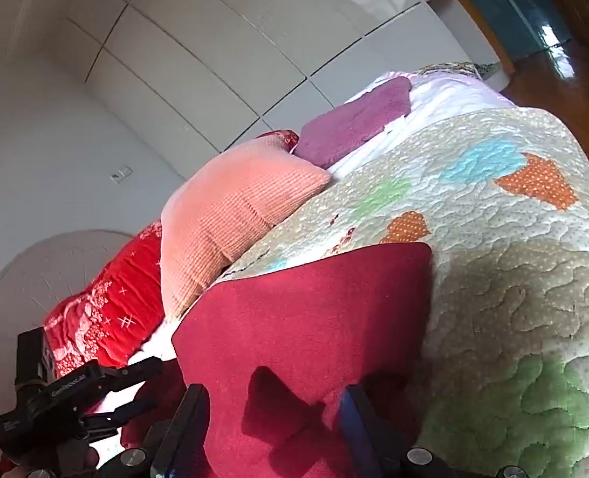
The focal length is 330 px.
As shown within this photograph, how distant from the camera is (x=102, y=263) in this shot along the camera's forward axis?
5.601 feet

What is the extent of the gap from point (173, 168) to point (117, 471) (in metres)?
2.675

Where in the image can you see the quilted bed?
(564, 314)

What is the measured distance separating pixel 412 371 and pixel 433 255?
0.098 metres

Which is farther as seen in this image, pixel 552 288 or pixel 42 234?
pixel 42 234

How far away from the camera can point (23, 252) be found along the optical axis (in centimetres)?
136.4

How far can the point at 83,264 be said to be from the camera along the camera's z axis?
5.290ft

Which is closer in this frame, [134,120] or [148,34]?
[148,34]

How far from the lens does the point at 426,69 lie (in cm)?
91.2

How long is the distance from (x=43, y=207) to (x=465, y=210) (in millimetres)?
2078

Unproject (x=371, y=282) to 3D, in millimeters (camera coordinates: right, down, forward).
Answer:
(49, 27, 206)

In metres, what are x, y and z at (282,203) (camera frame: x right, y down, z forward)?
(-0.020, -0.062, 0.582)

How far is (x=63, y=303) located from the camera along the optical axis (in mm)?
901

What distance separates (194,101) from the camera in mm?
2101

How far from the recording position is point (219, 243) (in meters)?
0.600

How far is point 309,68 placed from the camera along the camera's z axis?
5.901ft

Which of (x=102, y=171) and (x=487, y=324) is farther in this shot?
(x=102, y=171)

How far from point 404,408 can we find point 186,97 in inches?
92.95
